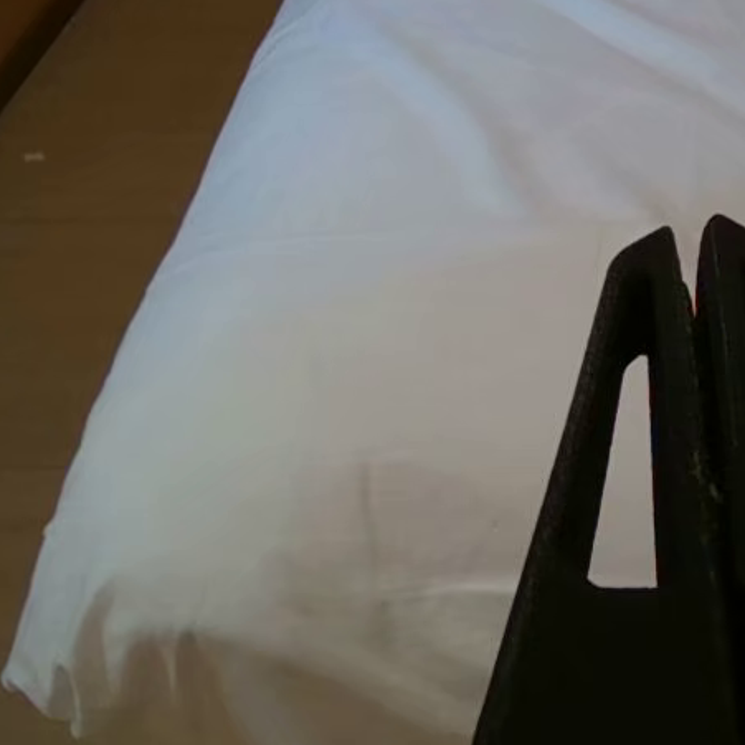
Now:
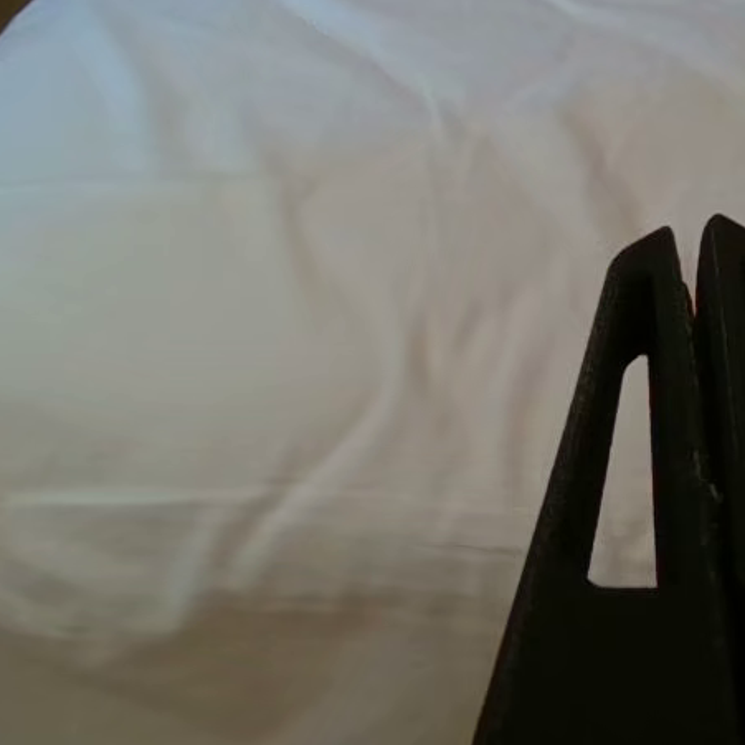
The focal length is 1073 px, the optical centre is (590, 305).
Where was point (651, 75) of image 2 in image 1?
out of view
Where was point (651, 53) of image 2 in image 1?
out of view
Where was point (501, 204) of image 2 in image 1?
out of view
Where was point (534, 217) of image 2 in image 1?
out of view
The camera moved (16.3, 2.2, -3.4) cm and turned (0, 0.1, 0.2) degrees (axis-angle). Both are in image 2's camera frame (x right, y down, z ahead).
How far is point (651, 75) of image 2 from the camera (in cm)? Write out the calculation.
Match in image 1: out of view, so can't triangulate
Depth by eye ≈ 51.8 cm
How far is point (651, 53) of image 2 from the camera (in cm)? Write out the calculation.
Match in image 1: out of view, so can't triangulate
Depth by eye ≈ 53.3 cm
